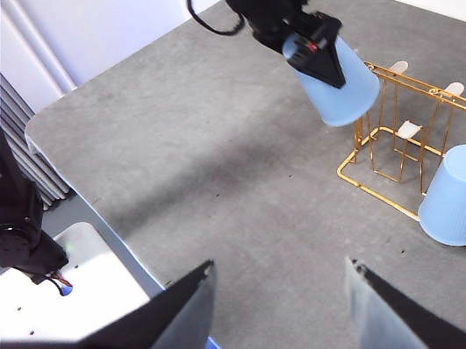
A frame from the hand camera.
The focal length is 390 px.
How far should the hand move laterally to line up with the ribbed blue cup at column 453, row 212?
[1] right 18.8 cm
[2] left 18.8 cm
1
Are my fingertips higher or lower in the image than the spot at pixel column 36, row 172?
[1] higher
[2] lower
2
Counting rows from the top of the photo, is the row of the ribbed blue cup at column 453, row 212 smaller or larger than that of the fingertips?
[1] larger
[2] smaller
2
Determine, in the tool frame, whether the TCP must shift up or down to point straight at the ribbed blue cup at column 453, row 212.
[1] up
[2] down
2
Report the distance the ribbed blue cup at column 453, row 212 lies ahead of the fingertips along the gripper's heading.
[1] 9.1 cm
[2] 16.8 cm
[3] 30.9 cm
3
